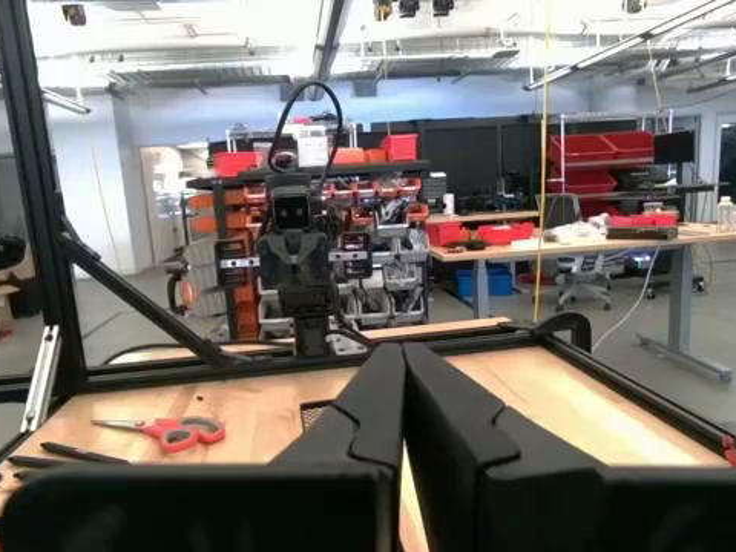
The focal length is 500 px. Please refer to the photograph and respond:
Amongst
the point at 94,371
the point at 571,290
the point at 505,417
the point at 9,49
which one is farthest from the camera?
the point at 571,290

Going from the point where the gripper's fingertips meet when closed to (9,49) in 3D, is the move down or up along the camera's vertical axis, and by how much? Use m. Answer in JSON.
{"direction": "up", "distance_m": 0.300}

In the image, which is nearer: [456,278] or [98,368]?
[98,368]

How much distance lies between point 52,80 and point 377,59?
2.67 m

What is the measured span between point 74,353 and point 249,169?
174.2 centimetres

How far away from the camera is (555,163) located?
393.8cm

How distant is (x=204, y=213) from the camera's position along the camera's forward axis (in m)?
2.37

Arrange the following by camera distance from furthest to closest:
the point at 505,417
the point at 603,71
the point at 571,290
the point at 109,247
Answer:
the point at 603,71, the point at 109,247, the point at 571,290, the point at 505,417

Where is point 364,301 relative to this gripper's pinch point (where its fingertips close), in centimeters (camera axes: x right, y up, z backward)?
(-2.6, -9.7, -215.7)

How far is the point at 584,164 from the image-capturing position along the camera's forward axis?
155.75 inches

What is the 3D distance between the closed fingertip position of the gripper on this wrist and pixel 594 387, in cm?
59.2

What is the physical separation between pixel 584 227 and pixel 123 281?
2.30 m

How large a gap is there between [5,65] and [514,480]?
77.5cm

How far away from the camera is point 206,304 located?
2.52 meters

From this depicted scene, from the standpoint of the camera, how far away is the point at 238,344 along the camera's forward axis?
827 millimetres

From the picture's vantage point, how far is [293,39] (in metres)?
3.92

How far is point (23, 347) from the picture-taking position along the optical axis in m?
3.02

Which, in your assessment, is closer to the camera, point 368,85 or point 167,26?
point 167,26

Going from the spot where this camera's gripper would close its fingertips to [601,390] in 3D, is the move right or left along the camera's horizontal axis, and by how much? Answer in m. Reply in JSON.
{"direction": "right", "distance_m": 0.277}

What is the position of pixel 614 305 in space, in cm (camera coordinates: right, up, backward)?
(171.8, -20.9, -352.6)

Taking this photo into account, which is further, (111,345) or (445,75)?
(445,75)

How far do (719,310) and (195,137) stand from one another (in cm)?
428.6

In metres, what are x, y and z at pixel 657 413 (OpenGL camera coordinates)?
(0.310, -0.148, -0.542)

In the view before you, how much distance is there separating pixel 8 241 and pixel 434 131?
3597mm

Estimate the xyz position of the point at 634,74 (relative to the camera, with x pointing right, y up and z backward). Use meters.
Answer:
(2.463, 1.870, -4.666)

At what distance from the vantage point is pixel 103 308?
3.73 m

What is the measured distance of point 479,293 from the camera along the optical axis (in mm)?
2521
